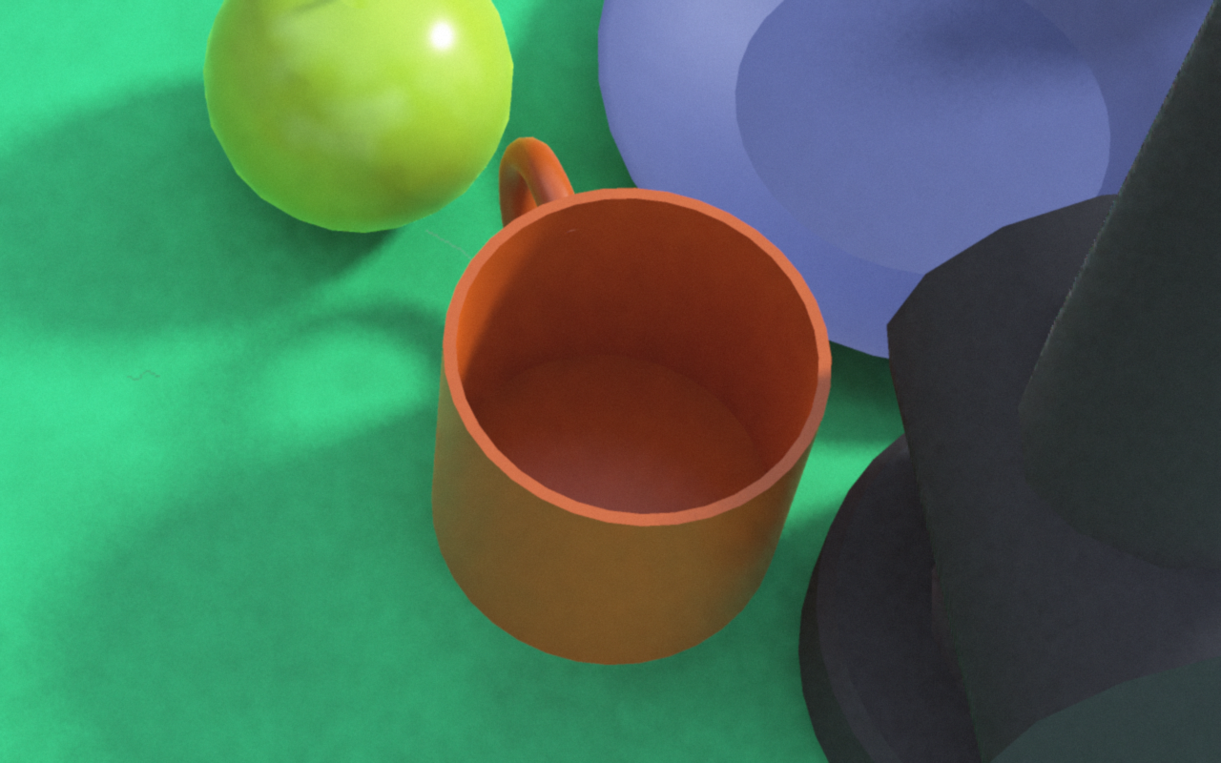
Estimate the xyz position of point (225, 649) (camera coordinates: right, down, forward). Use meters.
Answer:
(-0.096, 0.067, 0.618)

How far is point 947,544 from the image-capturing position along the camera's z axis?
0.543 metres

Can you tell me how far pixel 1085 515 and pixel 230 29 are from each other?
26.4 centimetres

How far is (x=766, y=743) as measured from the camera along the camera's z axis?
2.032 feet

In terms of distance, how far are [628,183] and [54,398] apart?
170 mm

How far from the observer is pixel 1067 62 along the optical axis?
73.0cm

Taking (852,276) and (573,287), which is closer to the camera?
(573,287)

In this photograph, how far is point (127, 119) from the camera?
2.274ft

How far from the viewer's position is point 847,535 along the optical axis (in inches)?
24.06

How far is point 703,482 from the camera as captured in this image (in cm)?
65.0

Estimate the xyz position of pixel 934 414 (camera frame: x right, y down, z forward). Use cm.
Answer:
(7.2, 0.7, 55.0)

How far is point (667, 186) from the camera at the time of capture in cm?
67.5

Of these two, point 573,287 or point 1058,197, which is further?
point 1058,197

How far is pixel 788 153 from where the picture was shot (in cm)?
70.5

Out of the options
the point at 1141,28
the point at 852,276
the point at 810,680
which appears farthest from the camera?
the point at 1141,28

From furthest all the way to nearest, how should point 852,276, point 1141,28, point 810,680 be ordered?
point 1141,28 → point 852,276 → point 810,680

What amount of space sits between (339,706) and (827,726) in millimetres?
121

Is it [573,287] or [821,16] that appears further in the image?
[821,16]

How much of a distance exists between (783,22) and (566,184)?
0.469 feet

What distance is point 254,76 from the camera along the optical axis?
2.060 feet

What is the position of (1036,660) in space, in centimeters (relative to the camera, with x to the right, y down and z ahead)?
(8.8, 5.7, 50.8)

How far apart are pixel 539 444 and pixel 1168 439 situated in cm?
22.2

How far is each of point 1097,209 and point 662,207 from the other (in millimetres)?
114
